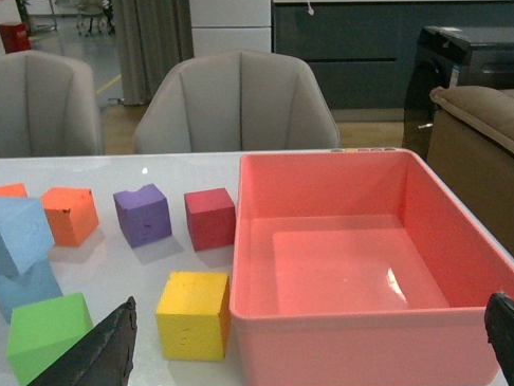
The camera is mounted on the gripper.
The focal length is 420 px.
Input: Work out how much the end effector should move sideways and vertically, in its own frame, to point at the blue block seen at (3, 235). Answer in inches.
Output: 10 inches left; 6 inches down.
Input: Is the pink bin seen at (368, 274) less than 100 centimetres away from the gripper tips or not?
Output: Yes.
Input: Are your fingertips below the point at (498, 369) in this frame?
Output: No.
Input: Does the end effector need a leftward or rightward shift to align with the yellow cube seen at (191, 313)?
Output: Left.
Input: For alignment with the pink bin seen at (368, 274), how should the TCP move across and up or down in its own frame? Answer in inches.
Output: 5 inches right; 10 inches down.
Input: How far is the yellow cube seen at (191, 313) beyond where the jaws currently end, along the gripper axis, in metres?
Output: Around 0.21 metres.
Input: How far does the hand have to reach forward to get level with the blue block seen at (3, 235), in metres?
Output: Around 0.26 metres.
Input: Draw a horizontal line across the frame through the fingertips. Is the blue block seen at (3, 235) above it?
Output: Yes.
